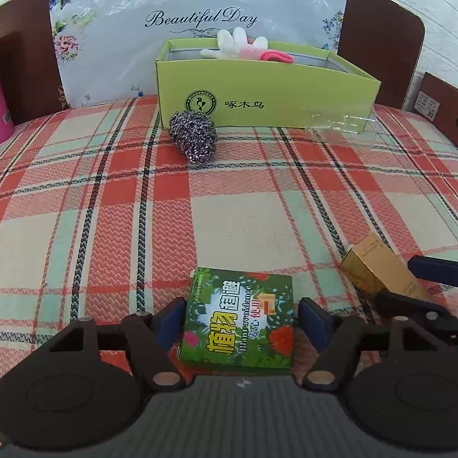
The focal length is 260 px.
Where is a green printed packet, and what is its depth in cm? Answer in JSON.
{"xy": [240, 317], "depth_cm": 13.7}
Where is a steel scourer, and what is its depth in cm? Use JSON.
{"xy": [194, 136], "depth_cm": 22.8}
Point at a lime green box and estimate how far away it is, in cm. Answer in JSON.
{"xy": [267, 95], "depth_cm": 27.0}
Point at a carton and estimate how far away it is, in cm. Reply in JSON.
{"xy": [376, 270], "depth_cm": 16.3}
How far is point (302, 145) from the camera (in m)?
0.290
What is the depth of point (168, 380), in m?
0.058
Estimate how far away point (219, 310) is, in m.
0.139
